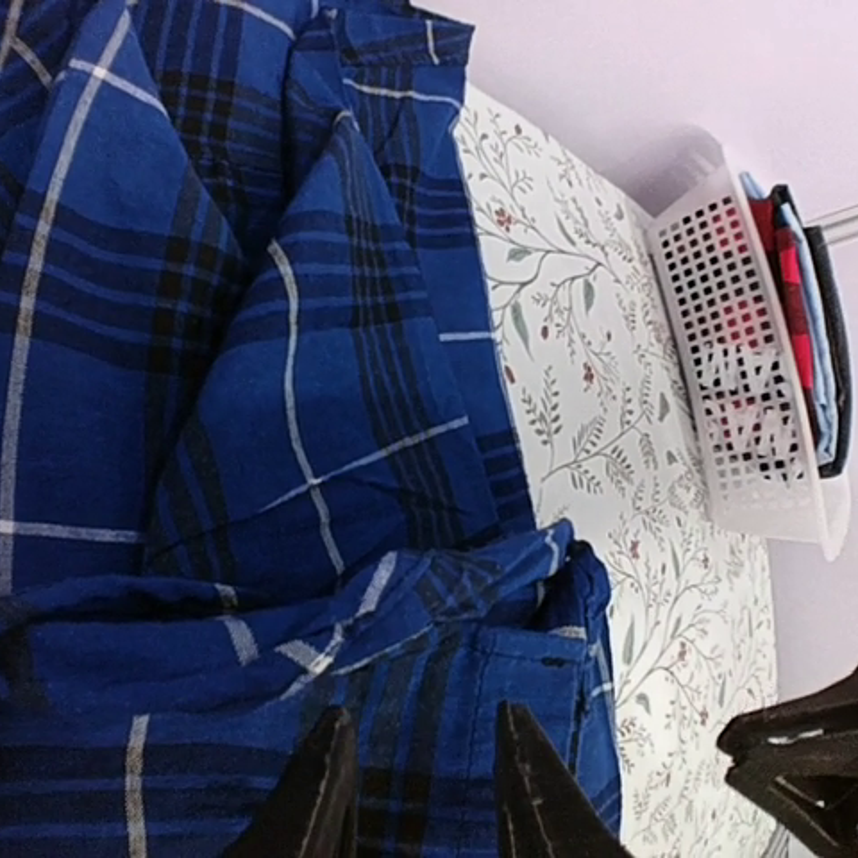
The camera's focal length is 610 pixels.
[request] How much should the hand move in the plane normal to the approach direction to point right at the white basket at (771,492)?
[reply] Right 266 mm and down 142 mm.
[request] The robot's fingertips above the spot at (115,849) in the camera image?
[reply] Yes.
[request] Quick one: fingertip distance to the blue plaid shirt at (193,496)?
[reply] ~76 mm.
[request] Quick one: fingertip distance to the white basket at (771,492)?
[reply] ~419 mm.
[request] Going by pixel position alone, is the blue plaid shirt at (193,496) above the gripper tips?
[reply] Yes.
